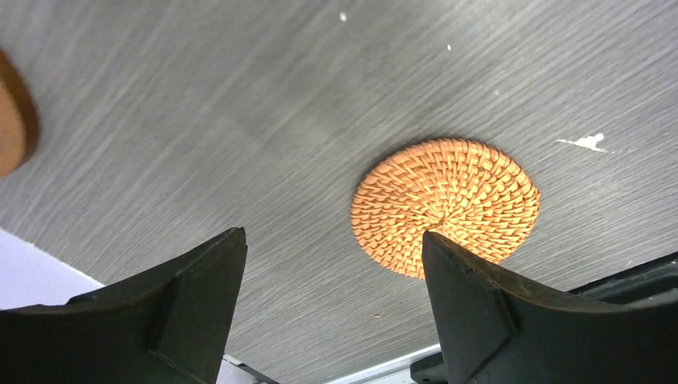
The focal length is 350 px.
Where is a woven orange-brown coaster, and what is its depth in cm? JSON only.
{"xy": [448, 188], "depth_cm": 17.8}
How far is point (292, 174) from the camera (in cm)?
18.9
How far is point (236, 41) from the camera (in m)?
0.15
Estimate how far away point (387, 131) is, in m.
0.17
